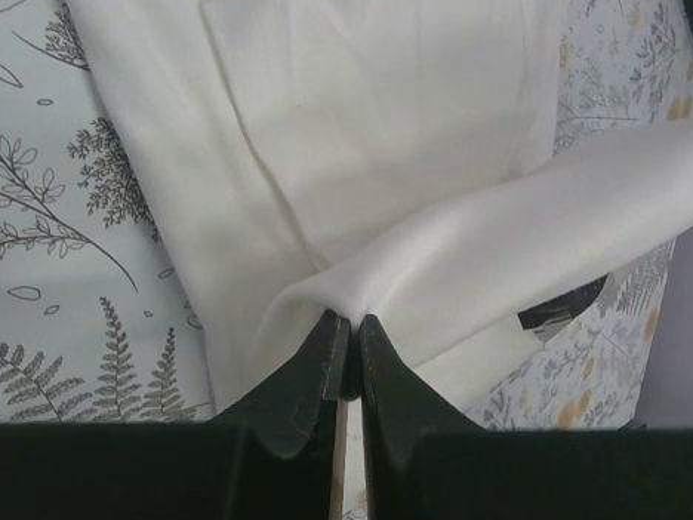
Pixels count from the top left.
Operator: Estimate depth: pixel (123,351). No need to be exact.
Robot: Around 19 cm.
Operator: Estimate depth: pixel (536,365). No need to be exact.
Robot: Around 44 cm.
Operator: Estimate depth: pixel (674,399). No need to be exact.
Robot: Around 69 cm.
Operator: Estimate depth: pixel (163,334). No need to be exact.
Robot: Around 20 cm.
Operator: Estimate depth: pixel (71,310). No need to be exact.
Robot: Around 18 cm.
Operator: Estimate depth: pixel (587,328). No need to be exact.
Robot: Around 50 cm.
